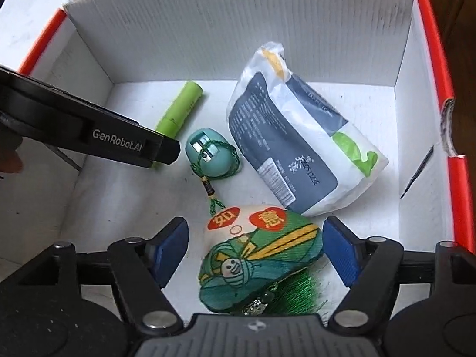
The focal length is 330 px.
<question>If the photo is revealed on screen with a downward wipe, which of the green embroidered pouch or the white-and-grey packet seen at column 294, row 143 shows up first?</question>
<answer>the white-and-grey packet</answer>
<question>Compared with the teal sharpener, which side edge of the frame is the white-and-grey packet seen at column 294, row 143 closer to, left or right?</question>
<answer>right</answer>
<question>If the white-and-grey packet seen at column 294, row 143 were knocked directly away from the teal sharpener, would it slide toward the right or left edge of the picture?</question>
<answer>right</answer>
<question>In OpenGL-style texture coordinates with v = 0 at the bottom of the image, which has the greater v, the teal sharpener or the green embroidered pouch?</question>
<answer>the teal sharpener</answer>
